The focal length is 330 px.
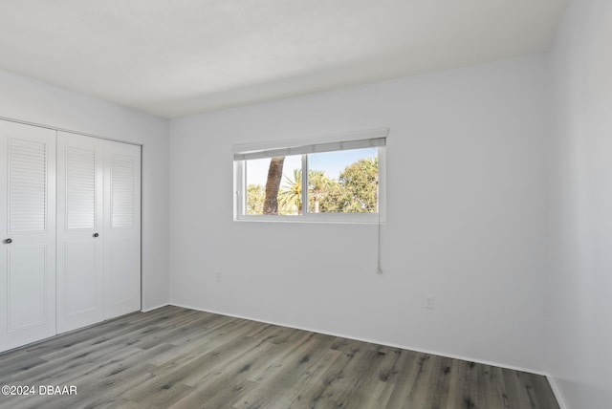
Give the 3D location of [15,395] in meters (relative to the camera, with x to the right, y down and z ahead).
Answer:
(-1.88, 1.24, 2.16)

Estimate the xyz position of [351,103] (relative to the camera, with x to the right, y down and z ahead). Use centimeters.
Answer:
(43, -96, 317)

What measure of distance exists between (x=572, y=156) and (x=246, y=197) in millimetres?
2991

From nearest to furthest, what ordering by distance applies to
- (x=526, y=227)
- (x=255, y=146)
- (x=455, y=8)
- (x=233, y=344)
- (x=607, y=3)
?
(x=607, y=3)
(x=455, y=8)
(x=526, y=227)
(x=233, y=344)
(x=255, y=146)

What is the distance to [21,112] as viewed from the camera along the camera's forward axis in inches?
114

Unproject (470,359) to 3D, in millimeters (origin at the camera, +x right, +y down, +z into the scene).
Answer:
(1315, 1239, 2664)

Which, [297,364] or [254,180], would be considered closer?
[297,364]

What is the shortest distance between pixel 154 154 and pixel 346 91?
2486mm

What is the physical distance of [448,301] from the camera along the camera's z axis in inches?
108

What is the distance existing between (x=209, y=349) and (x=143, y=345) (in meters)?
0.61

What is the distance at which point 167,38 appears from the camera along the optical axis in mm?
2275

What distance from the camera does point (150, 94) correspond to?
335 cm

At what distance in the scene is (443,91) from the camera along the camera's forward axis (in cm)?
280

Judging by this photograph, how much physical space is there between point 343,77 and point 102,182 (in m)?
2.74

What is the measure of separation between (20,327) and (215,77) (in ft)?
9.05

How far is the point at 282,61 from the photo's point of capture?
8.64 feet

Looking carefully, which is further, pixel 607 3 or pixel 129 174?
pixel 129 174

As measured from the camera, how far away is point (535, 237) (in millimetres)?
2488

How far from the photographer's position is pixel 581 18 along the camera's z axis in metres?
1.69

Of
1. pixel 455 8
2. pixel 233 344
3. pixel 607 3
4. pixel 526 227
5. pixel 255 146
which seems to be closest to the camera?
pixel 607 3

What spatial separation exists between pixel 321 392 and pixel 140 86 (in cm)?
303

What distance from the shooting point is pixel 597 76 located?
1.48m

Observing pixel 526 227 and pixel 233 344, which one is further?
pixel 233 344
